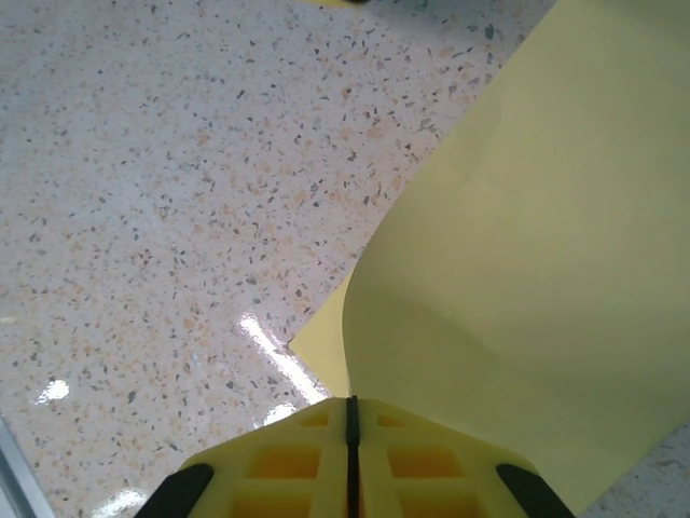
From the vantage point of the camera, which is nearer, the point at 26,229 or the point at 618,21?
the point at 618,21

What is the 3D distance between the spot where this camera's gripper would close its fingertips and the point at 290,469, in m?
0.025

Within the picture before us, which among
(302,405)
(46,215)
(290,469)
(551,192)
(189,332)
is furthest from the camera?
(46,215)

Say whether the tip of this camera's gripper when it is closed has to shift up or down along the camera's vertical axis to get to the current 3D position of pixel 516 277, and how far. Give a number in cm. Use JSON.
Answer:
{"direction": "up", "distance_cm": 3.0}

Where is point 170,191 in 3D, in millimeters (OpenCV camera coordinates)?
(-75, -31, 179)

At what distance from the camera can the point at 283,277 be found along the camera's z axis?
15.5 cm

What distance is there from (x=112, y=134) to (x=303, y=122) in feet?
0.329

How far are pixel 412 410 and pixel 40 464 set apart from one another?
0.172m

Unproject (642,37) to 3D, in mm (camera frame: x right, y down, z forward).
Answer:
(87, -66, 123)

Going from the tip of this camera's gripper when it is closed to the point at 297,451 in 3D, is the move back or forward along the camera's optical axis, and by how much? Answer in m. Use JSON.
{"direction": "back", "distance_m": 0.024}

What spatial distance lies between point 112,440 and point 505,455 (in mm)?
170

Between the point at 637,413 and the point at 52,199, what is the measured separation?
0.826 ft

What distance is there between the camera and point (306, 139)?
15.9 centimetres

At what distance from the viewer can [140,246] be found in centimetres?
18.2

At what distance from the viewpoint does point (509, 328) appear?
0.124 meters

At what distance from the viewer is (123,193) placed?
18.9cm

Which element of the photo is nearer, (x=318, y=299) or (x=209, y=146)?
(x=318, y=299)

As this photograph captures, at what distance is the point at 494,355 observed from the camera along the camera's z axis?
0.125 meters

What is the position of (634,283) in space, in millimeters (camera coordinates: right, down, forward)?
(79, 5, 114)

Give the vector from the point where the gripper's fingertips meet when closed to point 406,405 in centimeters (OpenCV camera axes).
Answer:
(1.8, 1.0, 3.9)

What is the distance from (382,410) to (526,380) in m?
0.060

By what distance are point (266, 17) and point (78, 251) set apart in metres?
0.135

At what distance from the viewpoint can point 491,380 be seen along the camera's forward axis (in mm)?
124

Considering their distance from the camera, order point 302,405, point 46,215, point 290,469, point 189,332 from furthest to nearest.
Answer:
1. point 46,215
2. point 189,332
3. point 302,405
4. point 290,469

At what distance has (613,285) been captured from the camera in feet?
0.380

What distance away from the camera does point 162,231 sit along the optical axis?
178 mm

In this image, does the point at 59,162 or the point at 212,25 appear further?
the point at 59,162
